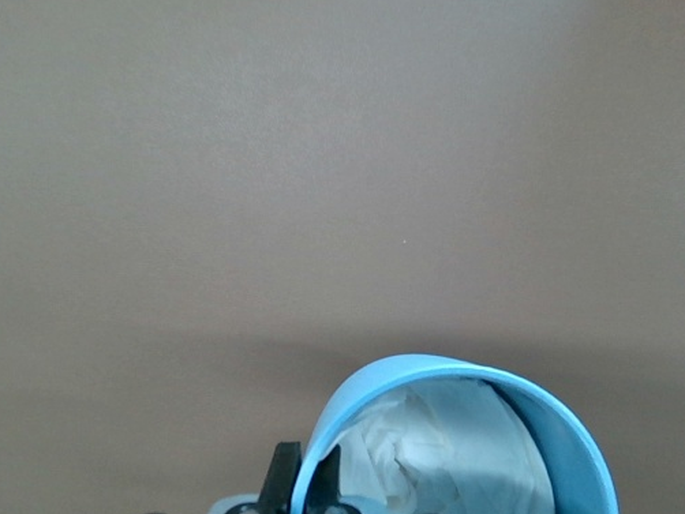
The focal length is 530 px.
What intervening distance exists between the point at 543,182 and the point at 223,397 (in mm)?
189

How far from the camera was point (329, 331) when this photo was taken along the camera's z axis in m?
0.261

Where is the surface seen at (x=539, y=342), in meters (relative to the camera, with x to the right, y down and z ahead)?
(0.096, 0.042, 0.258)

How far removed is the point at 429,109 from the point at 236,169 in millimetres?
96

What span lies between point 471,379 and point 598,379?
127 mm

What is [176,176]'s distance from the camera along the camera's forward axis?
0.848 feet

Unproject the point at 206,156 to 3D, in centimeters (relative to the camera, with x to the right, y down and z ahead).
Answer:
(-6.6, -4.9, 25.8)

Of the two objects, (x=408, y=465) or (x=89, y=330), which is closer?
(x=408, y=465)

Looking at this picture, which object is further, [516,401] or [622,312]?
[622,312]

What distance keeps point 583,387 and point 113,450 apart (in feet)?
0.786

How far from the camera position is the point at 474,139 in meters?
0.253

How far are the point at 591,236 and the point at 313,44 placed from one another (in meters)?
0.162

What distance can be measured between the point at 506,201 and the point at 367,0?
115mm

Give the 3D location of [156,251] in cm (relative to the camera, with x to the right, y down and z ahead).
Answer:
(-9.2, -0.3, 26.1)

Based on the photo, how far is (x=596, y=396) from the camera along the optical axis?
0.258 meters

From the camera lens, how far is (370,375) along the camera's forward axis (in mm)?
163

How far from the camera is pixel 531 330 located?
0.257m

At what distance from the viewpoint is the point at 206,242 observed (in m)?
0.260

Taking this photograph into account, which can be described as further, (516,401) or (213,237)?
(213,237)

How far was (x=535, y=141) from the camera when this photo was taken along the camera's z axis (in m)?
0.252

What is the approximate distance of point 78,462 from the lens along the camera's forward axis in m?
0.268
